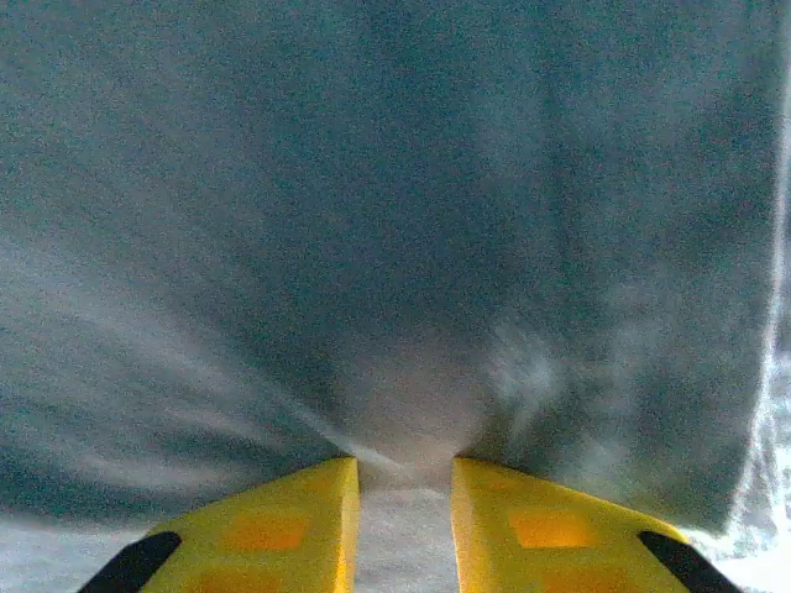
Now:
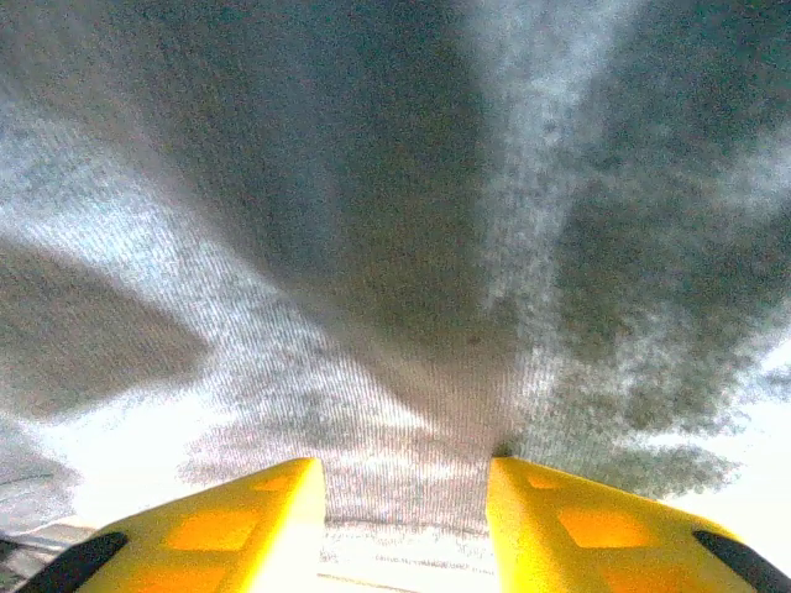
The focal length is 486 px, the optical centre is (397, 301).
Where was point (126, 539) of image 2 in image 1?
on the gripper
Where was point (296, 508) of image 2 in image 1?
on the gripper
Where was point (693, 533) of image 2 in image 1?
on the gripper
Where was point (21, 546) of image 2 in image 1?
out of view
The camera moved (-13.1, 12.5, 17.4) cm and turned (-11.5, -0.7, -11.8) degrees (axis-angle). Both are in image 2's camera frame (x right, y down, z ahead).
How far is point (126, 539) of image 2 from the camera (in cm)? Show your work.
Same point in image 1: it moves with the camera, so can't triangulate
Estimated depth: about 6.2 cm
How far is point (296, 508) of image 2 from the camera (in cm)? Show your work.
Same point in image 1: it moves with the camera, so can't triangulate
Estimated depth: about 7.3 cm
